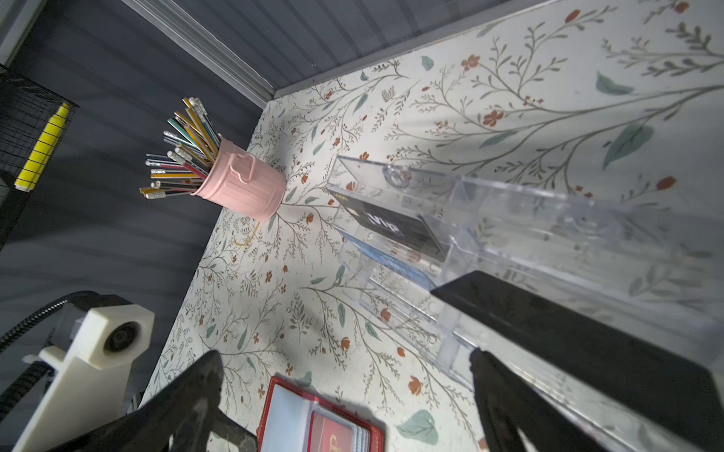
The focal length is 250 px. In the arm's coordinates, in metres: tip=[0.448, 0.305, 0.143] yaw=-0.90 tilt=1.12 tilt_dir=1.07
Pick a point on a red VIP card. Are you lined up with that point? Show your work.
Red VIP card: pixel (330, 435)
Spot straight below the gripper: (462, 371)
Offset right in the picture ≈ -0.117 m
Offset up in the picture ≈ -0.045 m
Picture right, in the arm's axes = (cos(yaw), sin(yaw)) = (cos(-0.90), sin(-0.90)) = (0.622, -0.783)
Picture up, in the arm's axes = (-sin(yaw), cos(yaw)) = (0.783, 0.622)
Move = offset right × picture right + offset up × picture up = -0.117 × (0.622, -0.783) + (-0.045) × (0.783, 0.622) = (-0.108, 0.064) m
New position = tip + move = (0.448, 0.305) + (-0.108, 0.064) = (0.340, 0.369) m
Length of the move = √((-0.108)² + 0.064²) = 0.126 m
Lined up (within 0.02 m)? 0.126 ≥ 0.02, so no
